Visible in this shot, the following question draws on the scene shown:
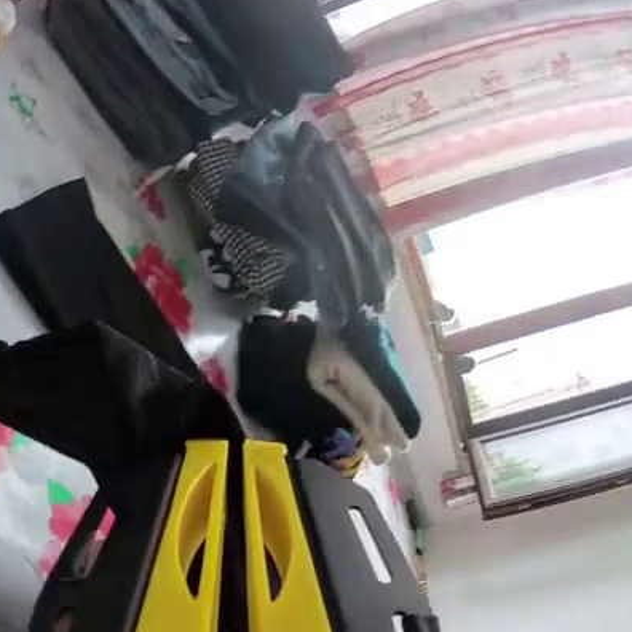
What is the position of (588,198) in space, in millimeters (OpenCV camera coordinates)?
(1357, -648, 2075)

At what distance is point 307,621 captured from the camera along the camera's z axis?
6.4 cm

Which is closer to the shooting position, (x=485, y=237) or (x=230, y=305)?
(x=230, y=305)

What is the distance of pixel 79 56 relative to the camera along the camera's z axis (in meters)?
0.603

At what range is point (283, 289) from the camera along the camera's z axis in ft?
2.592

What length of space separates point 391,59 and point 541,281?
130.6cm

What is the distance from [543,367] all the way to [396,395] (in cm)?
193.3

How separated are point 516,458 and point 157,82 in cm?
251.5

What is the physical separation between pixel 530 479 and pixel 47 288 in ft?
8.466

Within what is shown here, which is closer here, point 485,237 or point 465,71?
point 465,71

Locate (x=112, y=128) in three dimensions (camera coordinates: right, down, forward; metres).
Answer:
(-0.315, -0.324, 0.676)

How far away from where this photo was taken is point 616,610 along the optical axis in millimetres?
1553

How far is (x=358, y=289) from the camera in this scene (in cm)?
77.7

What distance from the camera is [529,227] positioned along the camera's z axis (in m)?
2.172

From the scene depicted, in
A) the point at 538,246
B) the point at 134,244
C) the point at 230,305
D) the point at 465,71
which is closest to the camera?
the point at 134,244

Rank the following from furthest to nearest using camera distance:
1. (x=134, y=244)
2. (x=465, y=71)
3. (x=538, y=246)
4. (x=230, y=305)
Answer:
(x=538, y=246), (x=465, y=71), (x=230, y=305), (x=134, y=244)

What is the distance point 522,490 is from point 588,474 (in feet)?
1.189

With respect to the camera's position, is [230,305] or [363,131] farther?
[363,131]

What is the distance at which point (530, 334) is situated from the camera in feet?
7.629

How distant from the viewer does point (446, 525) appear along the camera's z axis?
2.389 m

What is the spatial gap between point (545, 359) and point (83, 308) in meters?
2.467

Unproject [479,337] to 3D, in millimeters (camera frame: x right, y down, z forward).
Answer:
(870, 84, 2352)

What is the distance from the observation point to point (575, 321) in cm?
226.3
